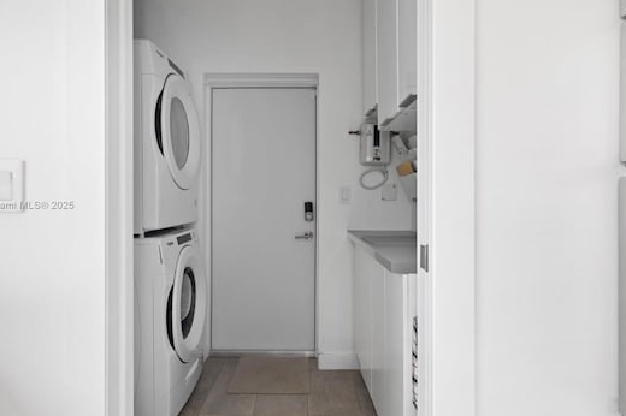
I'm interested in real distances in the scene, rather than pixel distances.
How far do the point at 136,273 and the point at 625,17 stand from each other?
6.81 feet

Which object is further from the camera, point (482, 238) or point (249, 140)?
point (249, 140)

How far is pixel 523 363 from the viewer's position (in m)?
1.17

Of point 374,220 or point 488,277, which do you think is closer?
point 488,277

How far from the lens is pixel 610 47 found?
118 cm

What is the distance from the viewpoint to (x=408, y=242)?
2.67 meters

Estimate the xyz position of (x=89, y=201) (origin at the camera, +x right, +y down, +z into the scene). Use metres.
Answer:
(-0.50, -0.01, 1.10)

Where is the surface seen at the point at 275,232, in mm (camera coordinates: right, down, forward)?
(-279, 181, 3627)

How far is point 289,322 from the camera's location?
363 cm

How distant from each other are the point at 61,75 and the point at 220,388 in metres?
2.27

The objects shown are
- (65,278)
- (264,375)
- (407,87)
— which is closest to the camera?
(65,278)

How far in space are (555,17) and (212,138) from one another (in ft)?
9.01

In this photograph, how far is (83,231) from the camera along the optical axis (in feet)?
3.62

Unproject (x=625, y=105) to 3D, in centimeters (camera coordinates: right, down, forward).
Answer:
(72, -24, 115)

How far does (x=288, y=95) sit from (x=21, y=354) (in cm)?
278

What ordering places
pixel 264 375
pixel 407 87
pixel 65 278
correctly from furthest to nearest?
pixel 264 375 → pixel 407 87 → pixel 65 278

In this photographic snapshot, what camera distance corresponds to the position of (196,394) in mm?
2832

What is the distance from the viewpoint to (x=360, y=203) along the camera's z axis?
3.40 meters

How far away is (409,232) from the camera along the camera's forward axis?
11.1 ft

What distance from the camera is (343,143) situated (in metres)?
3.39

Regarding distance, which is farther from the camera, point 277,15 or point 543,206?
point 277,15

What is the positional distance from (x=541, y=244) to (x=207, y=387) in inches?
92.5

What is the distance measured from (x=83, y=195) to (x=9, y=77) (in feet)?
1.09
